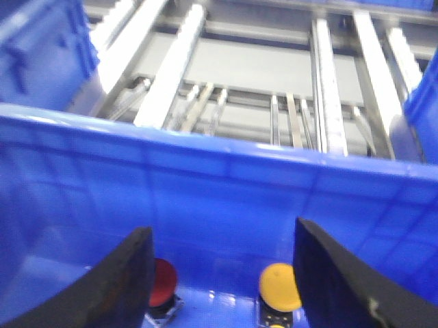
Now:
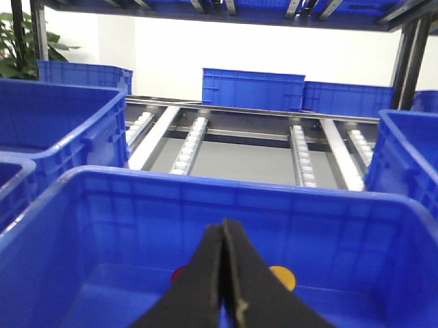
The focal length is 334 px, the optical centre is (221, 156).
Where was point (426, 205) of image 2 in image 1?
out of view
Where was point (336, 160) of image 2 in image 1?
[368, 72]
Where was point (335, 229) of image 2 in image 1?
[374, 214]
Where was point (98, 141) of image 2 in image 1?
[41, 49]
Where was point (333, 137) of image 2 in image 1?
[367, 37]
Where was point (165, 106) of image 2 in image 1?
out of view
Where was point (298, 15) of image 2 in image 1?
out of view
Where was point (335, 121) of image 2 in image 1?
[371, 15]
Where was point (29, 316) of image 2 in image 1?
out of view
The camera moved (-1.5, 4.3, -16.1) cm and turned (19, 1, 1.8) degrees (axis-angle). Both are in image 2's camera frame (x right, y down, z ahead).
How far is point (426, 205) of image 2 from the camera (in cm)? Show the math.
Match in image 1: out of view, so can't triangulate
Depth by eye: about 45.9 cm
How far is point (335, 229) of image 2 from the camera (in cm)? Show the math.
Match in image 1: (374, 214)
Lens distortion: small
Without the rotation = (374, 214) rotated by (-19, -1, -1.8) degrees = (389, 333)
Parallax in y = 333 - 229 = 104 px
Pixels from centre = 333 - 156 = 177 px
Depth = (focal length * move down - pixels from centre * move ahead) / parallax = (334 * 4.3 - 177 * (-16.1)) / 104 = (1436.2 - (-2849.7)) / 104 = 4285.9 / 104 = 41.2 cm
